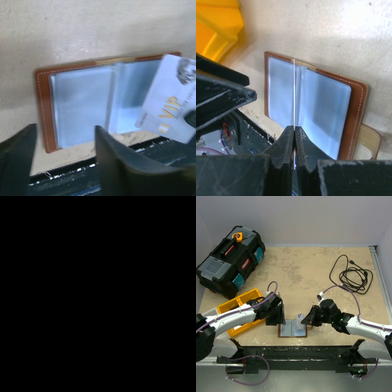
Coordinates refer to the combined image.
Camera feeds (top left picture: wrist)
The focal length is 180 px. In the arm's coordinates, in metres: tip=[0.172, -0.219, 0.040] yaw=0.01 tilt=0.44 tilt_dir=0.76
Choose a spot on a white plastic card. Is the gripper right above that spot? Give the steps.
White plastic card: pixel (184, 95)
Spot straight below the gripper: (56, 109)
Error right in the image ≈ 0.103 m
Error up in the image ≈ 0.023 m
Image right, in the arm's axes = (cos(yaw), sin(yaw)) = (cos(0.01), sin(0.01)) = (1.000, 0.010)
Image up, in the arm's axes = (-sin(yaw), cos(yaw)) = (-0.010, 1.000)
Move = error right × image right + error up × image up = 0.103 × (1.000, 0.010) + 0.023 × (-0.010, 1.000) = (0.103, 0.024) m
Goal = tip + move = (0.172, -0.219) + (0.103, 0.024) = (0.275, -0.195) m
Distance to move = √(0.103² + 0.024²) = 0.106 m
Lined up (within 0.02 m)? 0.106 ≥ 0.02, so no
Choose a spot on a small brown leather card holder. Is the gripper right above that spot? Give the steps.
Small brown leather card holder: pixel (82, 106)
Spot straight below the gripper: (56, 109)
Error right in the image ≈ 0.027 m
Error up in the image ≈ -0.001 m
Image right, in the arm's axes = (cos(yaw), sin(yaw)) = (cos(0.01), sin(0.01)) = (1.000, 0.010)
Image up, in the arm's axes = (-sin(yaw), cos(yaw)) = (-0.010, 1.000)
Move = error right × image right + error up × image up = 0.027 × (1.000, 0.010) + (-0.001) × (-0.010, 1.000) = (0.027, -0.001) m
Goal = tip + move = (0.172, -0.219) + (0.027, -0.001) = (0.199, -0.220) m
Distance to move = √(0.027² + (-0.001)²) = 0.027 m
Lined up (within 0.02 m)? 0.027 ≥ 0.02, so no
